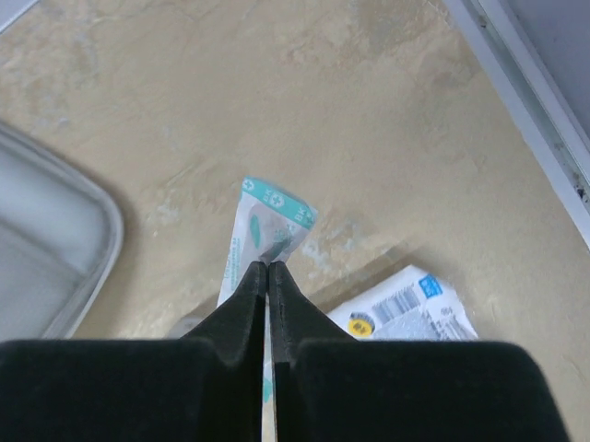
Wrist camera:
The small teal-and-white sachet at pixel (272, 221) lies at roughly 13.9 cm from the camera.
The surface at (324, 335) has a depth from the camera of 8.0 cm.
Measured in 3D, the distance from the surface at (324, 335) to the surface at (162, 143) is 23.9 cm.
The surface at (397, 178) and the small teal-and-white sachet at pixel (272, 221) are 15.6 cm apart.
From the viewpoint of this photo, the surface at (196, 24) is 27.3 cm away.
